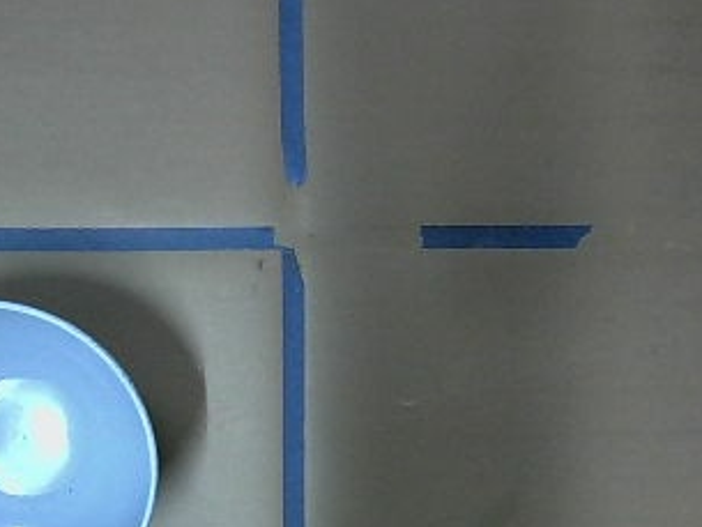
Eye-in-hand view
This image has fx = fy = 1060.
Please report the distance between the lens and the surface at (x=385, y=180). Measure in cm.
46.9 cm

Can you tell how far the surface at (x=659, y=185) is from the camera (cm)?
47.1 cm

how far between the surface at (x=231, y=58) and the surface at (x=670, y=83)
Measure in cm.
18.9 cm

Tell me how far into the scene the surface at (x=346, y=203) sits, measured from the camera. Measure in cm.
46.9 cm

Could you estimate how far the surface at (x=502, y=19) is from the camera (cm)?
46.4 cm

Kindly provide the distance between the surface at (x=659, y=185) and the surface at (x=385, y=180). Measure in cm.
11.9 cm

